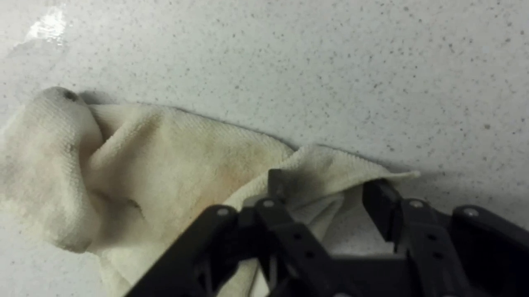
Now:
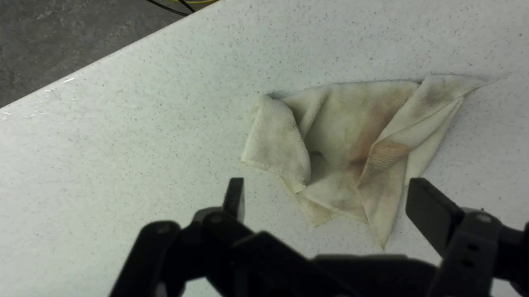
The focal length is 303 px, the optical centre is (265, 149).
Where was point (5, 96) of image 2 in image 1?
hidden
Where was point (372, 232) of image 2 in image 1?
out of view
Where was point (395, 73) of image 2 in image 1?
[269, 123]
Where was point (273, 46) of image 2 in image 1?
[102, 22]
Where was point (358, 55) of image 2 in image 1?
[218, 75]
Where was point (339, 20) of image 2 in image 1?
[198, 10]
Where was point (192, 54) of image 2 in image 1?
out of view
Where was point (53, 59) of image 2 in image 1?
hidden
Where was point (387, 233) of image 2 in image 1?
out of view
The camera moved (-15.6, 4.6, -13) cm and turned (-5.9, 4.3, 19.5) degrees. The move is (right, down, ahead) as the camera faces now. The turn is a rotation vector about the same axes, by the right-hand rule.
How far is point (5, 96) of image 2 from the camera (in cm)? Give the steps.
Match in image 1: hidden, so can't triangulate
Depth: about 131.4 cm
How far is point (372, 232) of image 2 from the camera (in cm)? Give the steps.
Match in image 1: out of view, so can't triangulate
Depth: about 39.0 cm
